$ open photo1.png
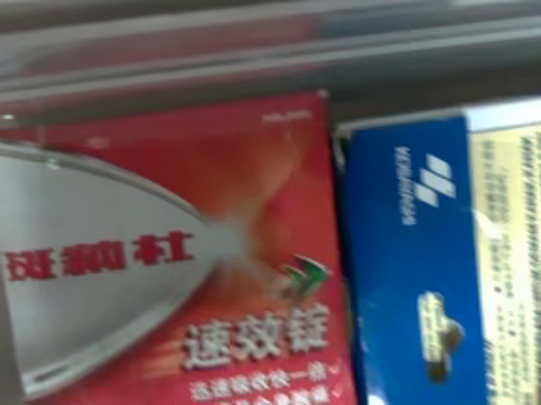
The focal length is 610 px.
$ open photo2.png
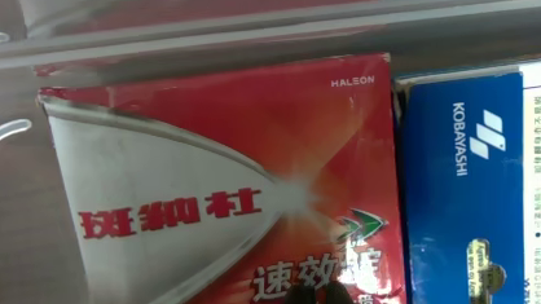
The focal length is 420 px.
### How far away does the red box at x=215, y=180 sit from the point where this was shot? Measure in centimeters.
8.0 centimeters

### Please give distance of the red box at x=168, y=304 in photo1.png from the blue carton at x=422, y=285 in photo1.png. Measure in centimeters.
5.4 centimeters

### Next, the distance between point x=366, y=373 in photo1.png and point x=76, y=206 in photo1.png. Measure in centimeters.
6.9 centimeters

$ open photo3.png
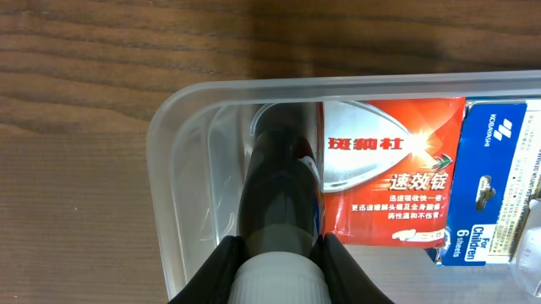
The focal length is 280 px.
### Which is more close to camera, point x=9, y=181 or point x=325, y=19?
point x=325, y=19

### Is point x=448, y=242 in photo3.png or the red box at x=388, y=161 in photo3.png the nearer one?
the red box at x=388, y=161 in photo3.png

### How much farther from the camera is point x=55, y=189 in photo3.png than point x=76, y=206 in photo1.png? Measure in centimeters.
7.2 centimeters

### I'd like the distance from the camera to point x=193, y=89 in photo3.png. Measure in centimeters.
16.4 centimeters

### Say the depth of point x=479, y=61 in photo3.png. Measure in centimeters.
15.7 centimeters

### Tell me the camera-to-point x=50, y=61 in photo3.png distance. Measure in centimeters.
16.1 centimeters

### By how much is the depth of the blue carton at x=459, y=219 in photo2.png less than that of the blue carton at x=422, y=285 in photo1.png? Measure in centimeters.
3.9 centimeters

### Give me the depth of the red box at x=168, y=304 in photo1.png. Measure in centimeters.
11.7 centimeters

